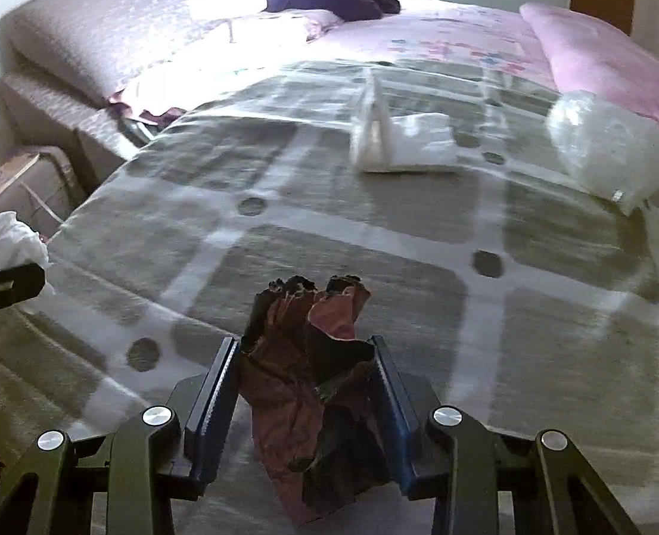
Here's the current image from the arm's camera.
The camera is separated from the point at x=206, y=126 by 10.3 in.
The distance between the lens and the point at x=387, y=510 is 3.9 in.
The depth of the point at x=586, y=445 is 4.1 in.
For the point at x=259, y=179 versus the point at x=95, y=323, the deeper object is the point at x=259, y=179.
The point at x=350, y=243 sits 7.0 in from the camera.
A straight line from the point at x=387, y=510 to the point at x=95, y=323 would be 5.9 in long.
From the lens, the point at x=203, y=302 is about 6.2 in away.
